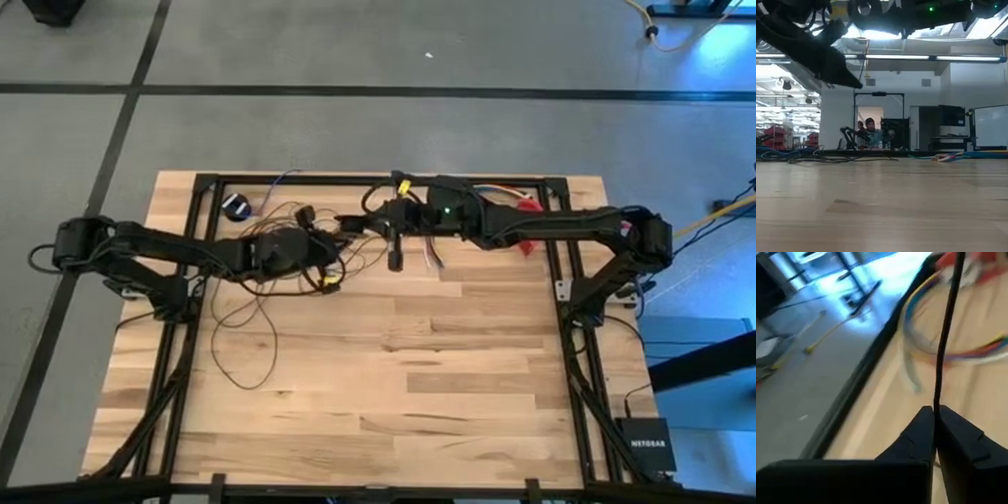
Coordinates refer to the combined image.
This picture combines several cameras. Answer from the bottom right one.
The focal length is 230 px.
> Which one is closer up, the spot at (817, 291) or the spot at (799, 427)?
spot at (799, 427)
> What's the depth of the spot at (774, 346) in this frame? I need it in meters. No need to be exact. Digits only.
3.0
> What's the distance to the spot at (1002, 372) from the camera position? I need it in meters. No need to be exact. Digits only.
0.3
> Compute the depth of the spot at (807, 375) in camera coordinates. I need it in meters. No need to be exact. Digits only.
2.4
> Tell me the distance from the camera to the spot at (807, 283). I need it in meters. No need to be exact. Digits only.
4.4
